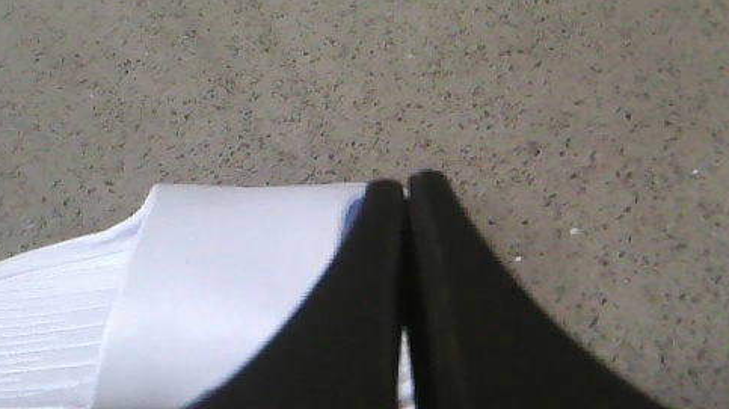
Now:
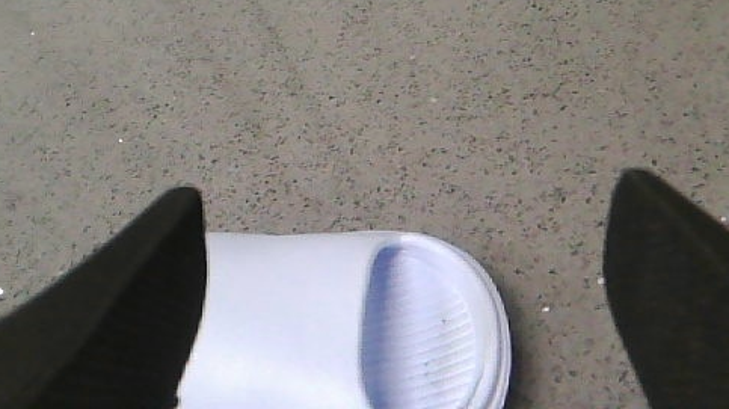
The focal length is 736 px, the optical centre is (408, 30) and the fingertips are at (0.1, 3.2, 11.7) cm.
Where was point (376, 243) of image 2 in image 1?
[350, 195]
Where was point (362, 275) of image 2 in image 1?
[335, 225]
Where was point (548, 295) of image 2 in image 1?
[521, 244]
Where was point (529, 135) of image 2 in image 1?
[504, 90]
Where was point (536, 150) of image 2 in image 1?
[511, 105]
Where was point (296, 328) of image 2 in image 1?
[268, 276]
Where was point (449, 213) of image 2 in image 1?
[423, 166]
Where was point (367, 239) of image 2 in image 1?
[341, 191]
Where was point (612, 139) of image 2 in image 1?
[586, 94]
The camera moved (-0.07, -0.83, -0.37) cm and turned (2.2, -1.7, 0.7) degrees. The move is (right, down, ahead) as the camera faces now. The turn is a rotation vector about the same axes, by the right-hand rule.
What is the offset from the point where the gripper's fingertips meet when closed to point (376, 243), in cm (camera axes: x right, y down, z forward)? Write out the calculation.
In image 1: (350, 195)
Lens distortion: small
With the camera's turn undone = (350, 195) rotated by (-2.2, 1.7, -0.7) degrees = (374, 225)
Disparity in y = 225 - 243 = -18 px
Pixels from centre = 225 - 30 = 195 px
Depth = (focal length * move down - pixels from centre * move ahead) / disparity = (736 * (-0.83) - 195 * (-0.37)) / (-18) = (-610.88 - (-72.15)) / (-18) = -538.73 / (-18) = 29.9 cm
Right of the camera = (x - centre x) * depth / focal length = (376 - 408) * 29.9 / 736 = -1.3 cm
Down from the camera = (y - centre y) * depth / focal length = (243 - 30) * 29.9 / 736 = 8.7 cm
Offset = (right, down, depth) - fingertips = (-1.3, 8.7, 29.9) - (0.1, 3.2, 11.7) = (-1.4, 5.5, 18.2) cm
Would closing now pinch that exact spot? no
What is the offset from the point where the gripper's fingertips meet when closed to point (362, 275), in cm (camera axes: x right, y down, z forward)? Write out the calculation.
In image 1: (335, 225)
Lens distortion: small
With the camera's turn undone = (335, 225) rotated by (-2.2, 1.7, -0.7) degrees = (359, 256)
Disparity in y = 256 - 275 = -19 px
Pixels from centre = 256 - 30 = 226 px
Depth = (focal length * move down - pixels from centre * move ahead) / disparity = (736 * (-0.83) - 226 * (-0.37)) / (-19) = (-610.88 - (-83.62)) / (-19) = -527.26 / (-19) = 27.8 cm
Right of the camera = (x - centre x) * depth / focal length = (362 - 408) * 27.8 / 736 = -1.7 cm
Down from the camera = (y - centre y) * depth / focal length = (275 - 30) * 27.8 / 736 = 9.3 cm
Offset = (right, down, depth) - fingertips = (-1.7, 9.3, 27.8) - (0.1, 3.2, 11.7) = (-1.8, 6.1, 16.1) cm
Would closing now pinch that exact spot? no
